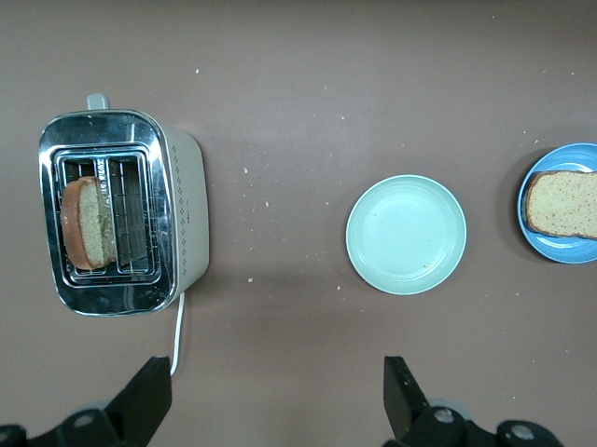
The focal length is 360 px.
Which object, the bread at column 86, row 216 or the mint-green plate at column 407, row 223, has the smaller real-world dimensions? the bread
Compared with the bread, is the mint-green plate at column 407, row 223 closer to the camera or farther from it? farther
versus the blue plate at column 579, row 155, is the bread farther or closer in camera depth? closer
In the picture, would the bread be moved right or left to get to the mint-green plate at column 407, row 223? right
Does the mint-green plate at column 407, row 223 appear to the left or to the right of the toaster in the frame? right
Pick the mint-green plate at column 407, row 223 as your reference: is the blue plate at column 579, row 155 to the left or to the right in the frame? right
